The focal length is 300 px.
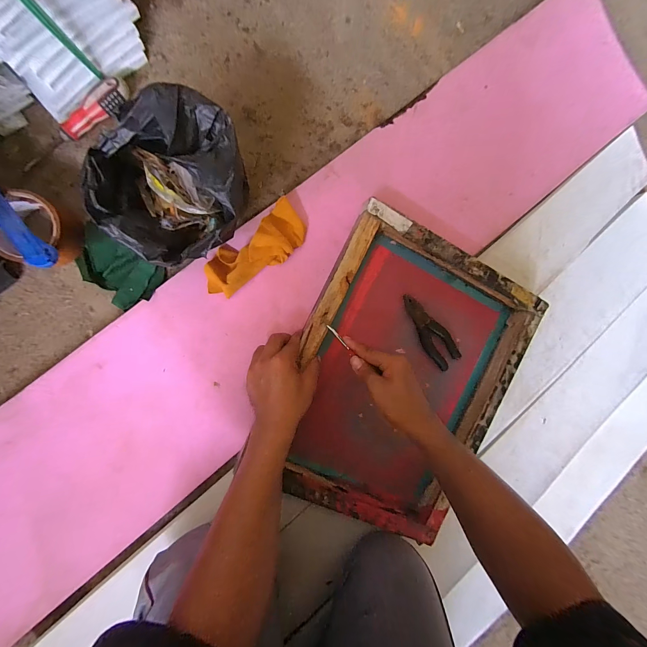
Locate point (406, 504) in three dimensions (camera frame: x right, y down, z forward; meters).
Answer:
(0.142, 0.309, 0.510)

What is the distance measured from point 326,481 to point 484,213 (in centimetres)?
52.5

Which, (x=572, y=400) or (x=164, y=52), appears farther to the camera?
(x=572, y=400)

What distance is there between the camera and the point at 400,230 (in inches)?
18.00

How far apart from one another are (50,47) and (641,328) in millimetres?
1015

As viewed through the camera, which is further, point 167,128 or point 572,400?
point 572,400

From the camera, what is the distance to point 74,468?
0.442 metres

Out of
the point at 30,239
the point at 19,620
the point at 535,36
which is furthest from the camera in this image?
the point at 535,36

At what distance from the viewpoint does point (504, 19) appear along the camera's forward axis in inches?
19.77

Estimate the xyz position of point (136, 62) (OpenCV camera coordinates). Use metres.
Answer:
(-0.260, -0.362, 0.416)

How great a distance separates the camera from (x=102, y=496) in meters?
0.453

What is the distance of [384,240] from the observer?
501mm

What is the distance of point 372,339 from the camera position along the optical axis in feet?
1.652

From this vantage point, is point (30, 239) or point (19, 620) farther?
point (19, 620)

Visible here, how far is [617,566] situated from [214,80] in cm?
119.5

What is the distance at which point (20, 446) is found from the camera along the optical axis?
0.418 meters

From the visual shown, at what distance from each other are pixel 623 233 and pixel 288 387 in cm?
66.9

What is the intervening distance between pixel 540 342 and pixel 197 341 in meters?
0.600

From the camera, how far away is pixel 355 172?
0.477 metres

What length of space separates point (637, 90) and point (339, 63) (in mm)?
511

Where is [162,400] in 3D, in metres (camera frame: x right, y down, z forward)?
(-0.245, 0.117, 0.457)

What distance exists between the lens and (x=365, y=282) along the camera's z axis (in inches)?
19.29

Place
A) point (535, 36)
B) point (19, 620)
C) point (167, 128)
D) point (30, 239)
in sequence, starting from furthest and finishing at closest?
point (535, 36) → point (19, 620) → point (30, 239) → point (167, 128)
